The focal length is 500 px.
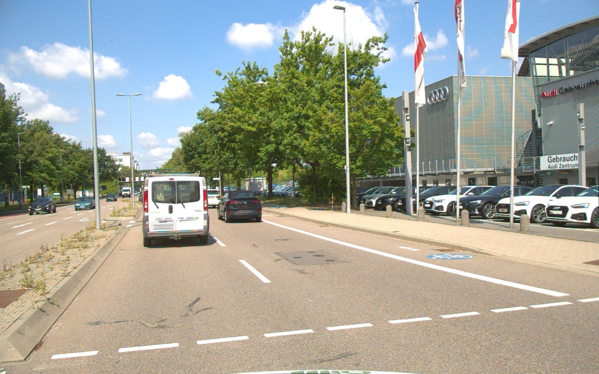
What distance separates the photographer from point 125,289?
8071 mm

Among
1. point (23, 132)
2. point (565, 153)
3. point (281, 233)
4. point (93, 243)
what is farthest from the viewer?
point (23, 132)

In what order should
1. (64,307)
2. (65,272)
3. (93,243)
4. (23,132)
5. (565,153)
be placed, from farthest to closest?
(23,132)
(565,153)
(93,243)
(65,272)
(64,307)

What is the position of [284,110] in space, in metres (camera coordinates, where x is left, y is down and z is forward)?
(1.49, -5.07, 36.65)

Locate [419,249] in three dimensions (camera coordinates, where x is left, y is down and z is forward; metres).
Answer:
(-2.85, 1.56, 12.53)

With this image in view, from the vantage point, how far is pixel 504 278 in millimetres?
8340

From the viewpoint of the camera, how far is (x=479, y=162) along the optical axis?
51.9 meters

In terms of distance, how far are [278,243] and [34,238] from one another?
11.4 metres

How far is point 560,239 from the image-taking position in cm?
1224

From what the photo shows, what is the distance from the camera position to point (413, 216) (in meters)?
22.8

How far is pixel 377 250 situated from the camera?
41.0 feet

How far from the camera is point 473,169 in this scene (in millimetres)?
49915

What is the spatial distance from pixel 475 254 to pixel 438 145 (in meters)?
44.8

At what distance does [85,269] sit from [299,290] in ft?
13.6

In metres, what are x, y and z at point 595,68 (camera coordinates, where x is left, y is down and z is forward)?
(-19.95, -7.55, 34.58)

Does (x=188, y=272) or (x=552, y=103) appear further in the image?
(x=552, y=103)

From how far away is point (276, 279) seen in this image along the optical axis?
28.7 ft

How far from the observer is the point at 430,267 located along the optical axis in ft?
31.6

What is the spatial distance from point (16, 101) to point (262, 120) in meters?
62.1

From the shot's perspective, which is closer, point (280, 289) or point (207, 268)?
point (280, 289)

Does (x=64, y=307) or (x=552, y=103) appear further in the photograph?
(x=552, y=103)

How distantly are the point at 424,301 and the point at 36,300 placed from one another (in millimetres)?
5021

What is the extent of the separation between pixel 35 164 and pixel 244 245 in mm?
74976
